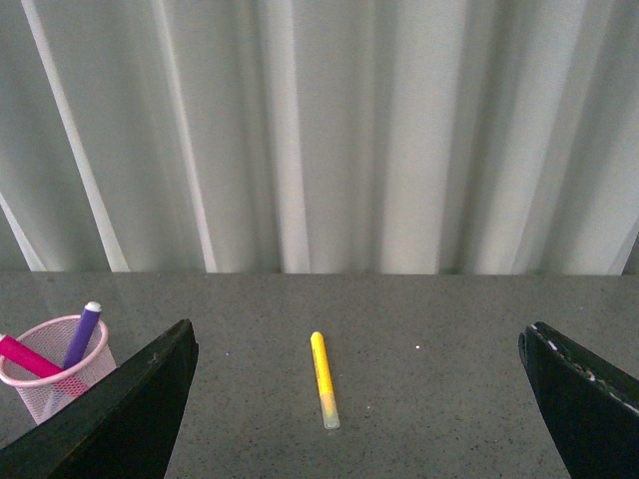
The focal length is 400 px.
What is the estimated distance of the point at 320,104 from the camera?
51.4 centimetres

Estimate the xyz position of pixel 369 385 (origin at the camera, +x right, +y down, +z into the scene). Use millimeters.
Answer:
(55, 158, 444)

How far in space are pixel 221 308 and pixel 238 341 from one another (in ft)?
0.257

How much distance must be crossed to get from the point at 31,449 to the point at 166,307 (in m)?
0.552

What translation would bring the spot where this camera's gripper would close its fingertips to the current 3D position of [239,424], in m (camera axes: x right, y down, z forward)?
(-0.091, 0.163, 0.305)

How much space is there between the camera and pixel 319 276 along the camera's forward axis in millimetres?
640

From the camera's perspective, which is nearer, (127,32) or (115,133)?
(127,32)

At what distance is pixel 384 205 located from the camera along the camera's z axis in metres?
0.605

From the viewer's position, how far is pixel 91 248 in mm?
707

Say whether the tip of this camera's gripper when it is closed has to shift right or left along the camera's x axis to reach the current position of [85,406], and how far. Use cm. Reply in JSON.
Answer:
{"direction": "left", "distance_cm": 4.9}

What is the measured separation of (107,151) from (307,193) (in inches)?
11.48

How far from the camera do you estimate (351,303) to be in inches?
22.73

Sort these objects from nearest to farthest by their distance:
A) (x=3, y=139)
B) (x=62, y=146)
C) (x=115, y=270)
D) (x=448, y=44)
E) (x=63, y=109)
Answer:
(x=448, y=44) < (x=63, y=109) < (x=3, y=139) < (x=62, y=146) < (x=115, y=270)

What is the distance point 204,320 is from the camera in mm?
552

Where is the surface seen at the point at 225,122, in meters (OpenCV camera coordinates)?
(-0.131, -0.168, 0.546)

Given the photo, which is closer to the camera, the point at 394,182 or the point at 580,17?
the point at 580,17

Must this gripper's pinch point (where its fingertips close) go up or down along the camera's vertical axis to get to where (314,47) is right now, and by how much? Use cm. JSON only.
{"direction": "up", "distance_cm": 25.9}

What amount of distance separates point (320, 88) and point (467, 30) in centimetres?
18.3

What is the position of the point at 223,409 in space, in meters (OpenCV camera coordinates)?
(-0.103, 0.176, 0.421)

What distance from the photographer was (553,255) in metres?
0.659

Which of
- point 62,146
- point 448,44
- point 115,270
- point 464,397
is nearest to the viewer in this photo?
point 464,397

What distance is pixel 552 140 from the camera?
1.687 ft

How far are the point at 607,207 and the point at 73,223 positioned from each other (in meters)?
0.843

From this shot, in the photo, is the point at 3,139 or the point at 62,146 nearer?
the point at 3,139

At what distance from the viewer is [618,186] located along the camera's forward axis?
1.802 feet

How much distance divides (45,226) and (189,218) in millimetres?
232

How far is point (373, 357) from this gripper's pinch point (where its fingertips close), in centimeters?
40.2
